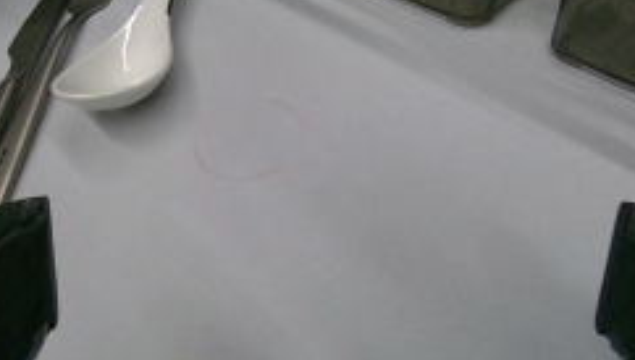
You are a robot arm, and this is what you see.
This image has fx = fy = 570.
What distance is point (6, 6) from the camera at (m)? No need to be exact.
The depth is 0.28m.
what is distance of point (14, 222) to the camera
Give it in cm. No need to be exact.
7cm from the camera.
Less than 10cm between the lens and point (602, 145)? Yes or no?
No
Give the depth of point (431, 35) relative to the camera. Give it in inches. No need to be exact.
That's 9in.
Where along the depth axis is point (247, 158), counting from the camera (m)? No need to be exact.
Its depth is about 0.20m.
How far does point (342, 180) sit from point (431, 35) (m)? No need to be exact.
I'd say 0.08m.
